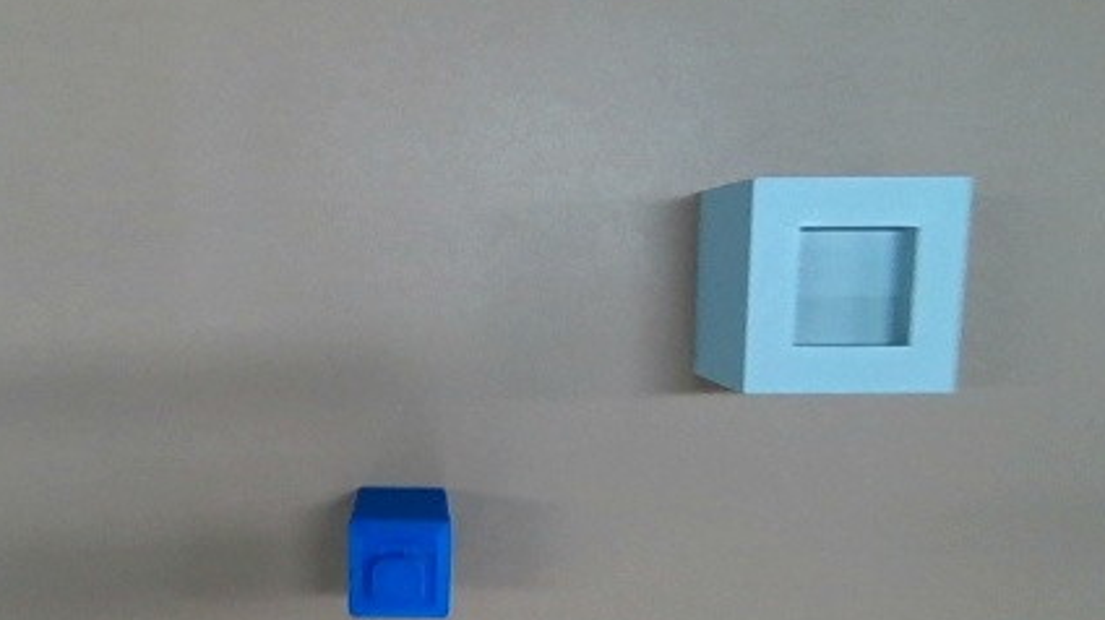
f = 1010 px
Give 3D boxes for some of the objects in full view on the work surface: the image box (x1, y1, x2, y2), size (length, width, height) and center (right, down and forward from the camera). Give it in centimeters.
- blue cube: [696, 177, 972, 393], [9.7, 8.7, 7.8], [11.7, -0.9, 47.9] cm
- blue cube: [349, 487, 453, 620], [4.9, 4.2, 7.8], [-7.0, 10.9, 46.0] cm

